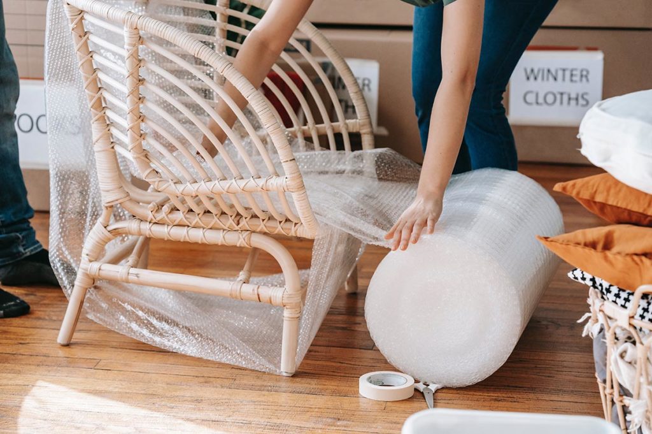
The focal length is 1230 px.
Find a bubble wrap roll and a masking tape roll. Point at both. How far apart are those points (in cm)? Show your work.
Bubble wrap roll: pixel (467, 280), depth ≈ 275.0 cm
Masking tape roll: pixel (386, 385), depth ≈ 284.8 cm
Difference in the image plane ≈ 30.3 cm
Depth difference = 284.8 - 275.0 = 9.8 cm
Straight-line distance = √(difference in the image plane² + depth difference²) = √(30.3² + 9.8²) = 31.8 cm
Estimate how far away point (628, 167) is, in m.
2.285
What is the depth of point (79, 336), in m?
3.149
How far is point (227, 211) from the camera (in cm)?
290.4
